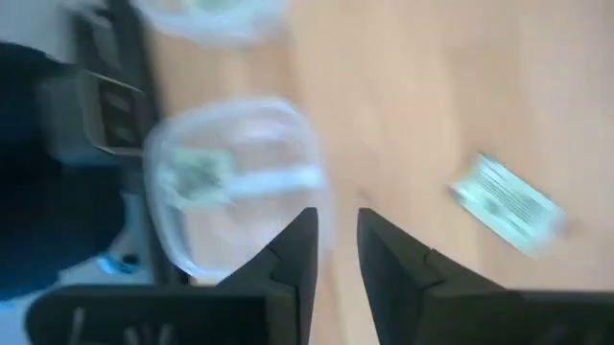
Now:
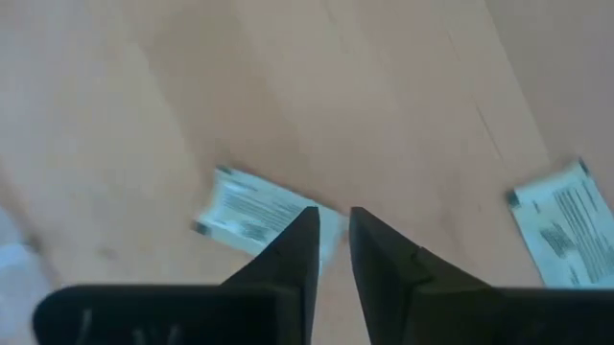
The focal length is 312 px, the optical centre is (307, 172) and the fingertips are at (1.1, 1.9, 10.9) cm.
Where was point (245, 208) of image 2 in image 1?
[491, 187]
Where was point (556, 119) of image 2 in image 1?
out of view
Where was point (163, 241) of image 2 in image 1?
[418, 197]
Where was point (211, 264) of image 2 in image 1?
[451, 222]
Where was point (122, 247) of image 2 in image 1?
[382, 193]
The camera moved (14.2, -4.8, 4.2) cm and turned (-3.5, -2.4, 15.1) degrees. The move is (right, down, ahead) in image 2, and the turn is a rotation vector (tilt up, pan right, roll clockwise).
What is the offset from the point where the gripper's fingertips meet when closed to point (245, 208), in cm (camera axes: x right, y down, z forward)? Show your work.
Match in image 1: (491, 187)
Lens distortion: small
Without the rotation = (491, 187) rotated by (3.5, 2.4, -15.1) degrees = (505, 117)
Shift in x = 505 - 245 = 260 px
Pixels from centre = 505 - 307 = 198 px
Depth = (focal length * move right - pixels from centre * move ahead) / shift = (312 * 14.2 - 198 * 4.2) / 260 = (4430.4 - 831.6) / 260 = 3598.8 / 260 = 13.8 cm
Right of the camera = (x - centre x) * depth / focal length = (245 - 307) * 13.8 / 312 = -2.7 cm
Down from the camera = (y - centre y) * depth / focal length = (208 - 172) * 13.8 / 312 = 1.6 cm
Offset = (right, down, depth) - fingertips = (-2.7, 1.6, 13.8) - (1.1, 1.9, 10.9) = (-3.8, -0.3, 2.9) cm
Would the fingertips close on that exact spot? no
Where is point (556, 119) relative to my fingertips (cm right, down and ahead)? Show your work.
Match in image 1: out of view, so can't triangulate
Depth by eye ≈ 12.1 cm
Right of the camera ≈ 9.8 cm
Down from the camera ≈ -2.1 cm
Offset = (right, down, depth) - fingertips = (9.8, -2.1, 12.1) - (1.1, 1.9, 10.9) = (8.7, -4.0, 1.2) cm
Would the fingertips close on that exact spot? no
